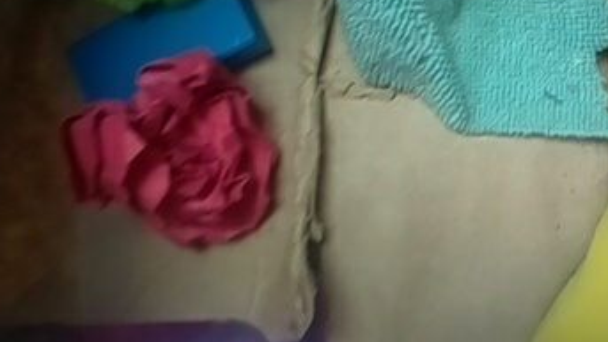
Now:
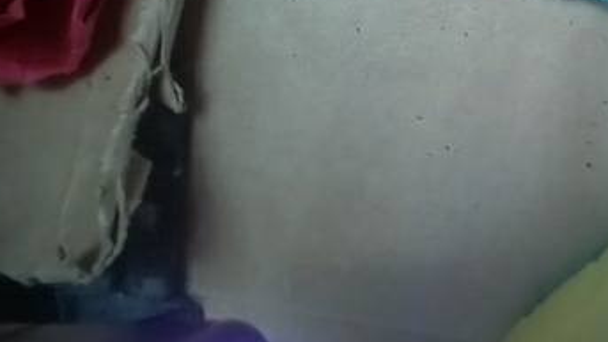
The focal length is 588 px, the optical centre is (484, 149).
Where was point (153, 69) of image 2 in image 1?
[307, 217]
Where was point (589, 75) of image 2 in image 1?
[547, 176]
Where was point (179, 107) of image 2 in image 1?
[320, 237]
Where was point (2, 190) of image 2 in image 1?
[198, 313]
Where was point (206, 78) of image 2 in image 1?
[328, 220]
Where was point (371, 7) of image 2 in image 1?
[420, 161]
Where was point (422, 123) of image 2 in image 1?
[459, 221]
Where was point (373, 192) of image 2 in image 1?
[437, 267]
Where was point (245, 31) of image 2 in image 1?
[348, 187]
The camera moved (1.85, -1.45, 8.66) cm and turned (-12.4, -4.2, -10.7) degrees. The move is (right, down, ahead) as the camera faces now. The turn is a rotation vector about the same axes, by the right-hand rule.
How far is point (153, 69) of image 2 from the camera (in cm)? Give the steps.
In image 1: (307, 217)
Lens distortion: too large to triangulate
Estimated depth: about 10.7 cm
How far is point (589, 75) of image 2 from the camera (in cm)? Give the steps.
In image 1: (547, 176)
Lens distortion: small
Without the rotation = (547, 176) rotated by (12.4, 4.2, 10.7) degrees = (598, 64)
Disparity in y = 64 - 75 = -11 px
Pixels from centre = 64 - 149 = -85 px
Depth = (focal length * move down - pixels from centre * move ahead) / disparity = (588 * (-1.45) - (-85) * 8.66) / (-11) = (-852.6 - (-736.1)) / (-11) = -116.5 / (-11) = 10.6 cm
